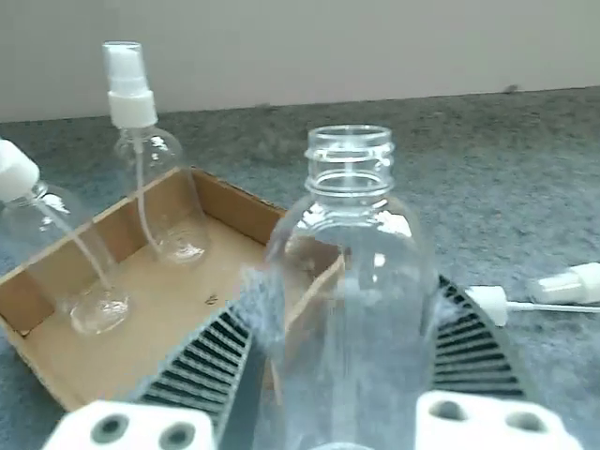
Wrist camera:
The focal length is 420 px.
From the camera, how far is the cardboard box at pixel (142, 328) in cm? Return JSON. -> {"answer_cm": 25.9}
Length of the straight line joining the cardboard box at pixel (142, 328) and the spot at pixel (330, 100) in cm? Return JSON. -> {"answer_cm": 30.7}
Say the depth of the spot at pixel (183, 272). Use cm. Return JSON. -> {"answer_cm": 29.0}
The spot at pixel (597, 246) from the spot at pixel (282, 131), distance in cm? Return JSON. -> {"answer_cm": 27.7}
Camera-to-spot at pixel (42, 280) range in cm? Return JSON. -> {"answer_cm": 22.5}
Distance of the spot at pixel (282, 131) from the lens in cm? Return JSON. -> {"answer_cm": 41.8}
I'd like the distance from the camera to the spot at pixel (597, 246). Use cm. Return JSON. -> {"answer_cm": 29.1}
